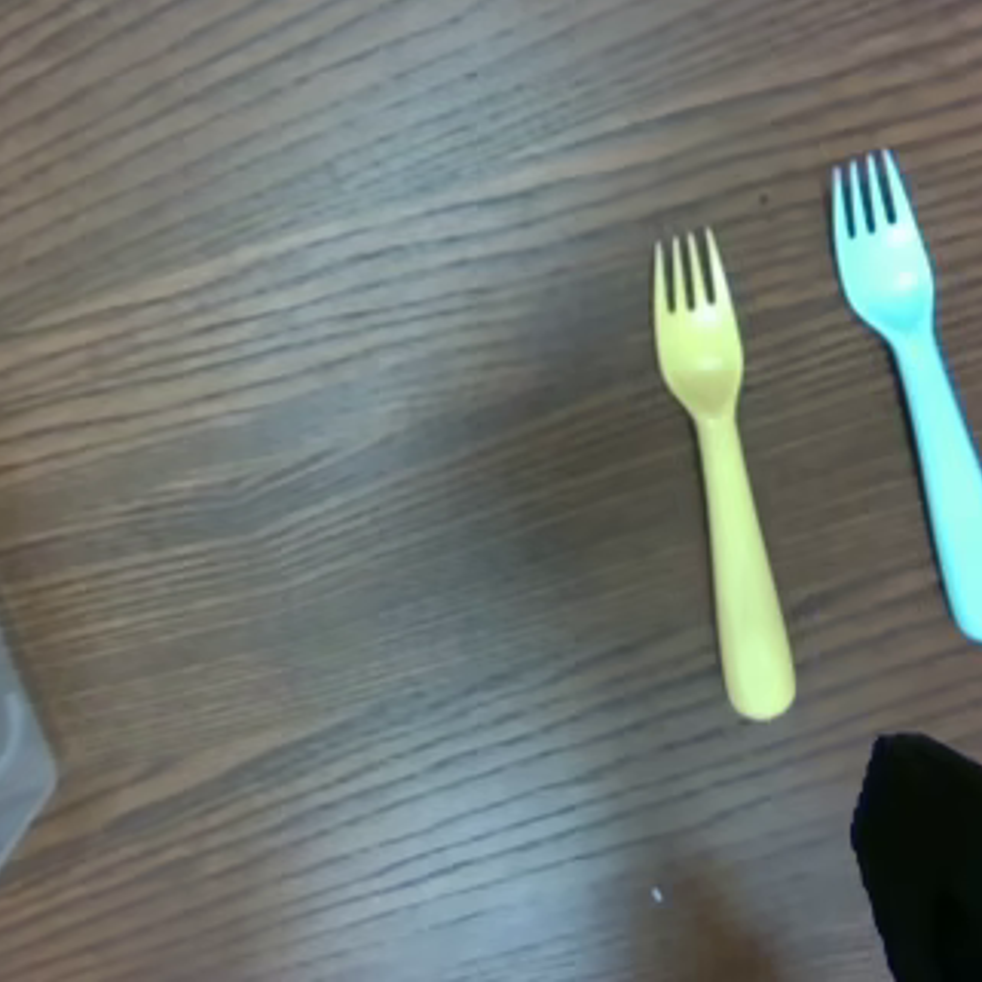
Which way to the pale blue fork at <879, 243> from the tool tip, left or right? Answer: Right.
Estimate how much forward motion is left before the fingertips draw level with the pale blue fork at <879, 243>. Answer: ~22.3 centimetres.
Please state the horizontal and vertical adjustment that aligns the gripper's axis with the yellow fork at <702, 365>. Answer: 10.2 centimetres right / 4.0 centimetres down.
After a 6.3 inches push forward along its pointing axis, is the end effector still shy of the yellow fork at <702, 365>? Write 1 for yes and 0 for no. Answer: 1
